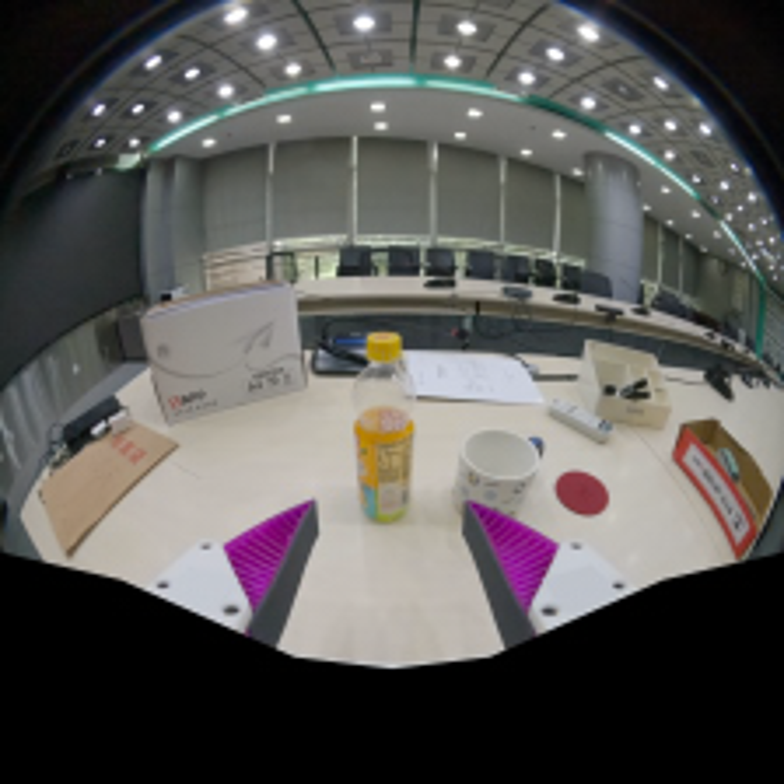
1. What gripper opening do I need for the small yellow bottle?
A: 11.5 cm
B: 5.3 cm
B
